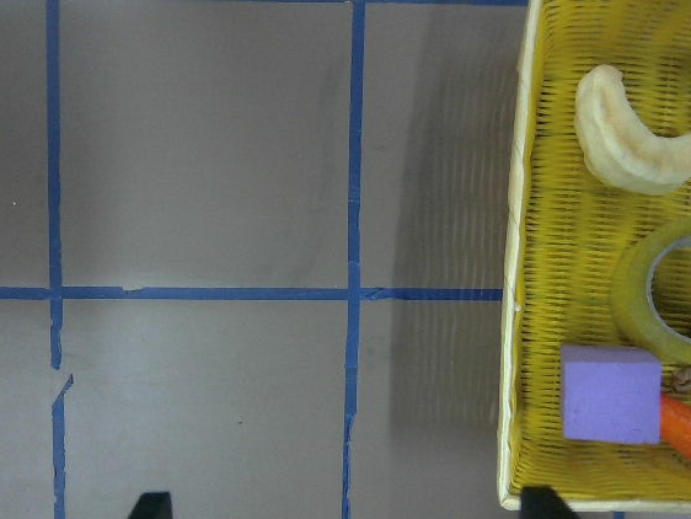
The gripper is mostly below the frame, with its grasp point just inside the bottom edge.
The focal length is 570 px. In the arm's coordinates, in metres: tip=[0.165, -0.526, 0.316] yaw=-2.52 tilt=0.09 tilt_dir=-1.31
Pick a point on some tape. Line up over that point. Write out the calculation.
Tape: at (637, 319)
Spot straight below the gripper: (306, 359)
Error right in the picture ≈ 0.243 m
Error up in the picture ≈ 0.032 m
Picture right, in the arm's axes = (cos(yaw), sin(yaw)) = (cos(-2.52), sin(-2.52)) = (-0.813, -0.582)
Picture up, in the arm's axes = (-sin(yaw), cos(yaw)) = (0.582, -0.813)
Move = error right × picture right + error up × picture up = 0.243 × (-0.813, -0.582) + 0.032 × (0.582, -0.813) = (-0.179, -0.167) m
Target = tip + move = (0.165, -0.526) + (-0.179, -0.167) = (-0.014, -0.693) m
Length of the move = √((-0.179)² + (-0.167)²) = 0.245 m
Lined up to begin with (within 0.02 m)? 0.245 ≥ 0.02, so no
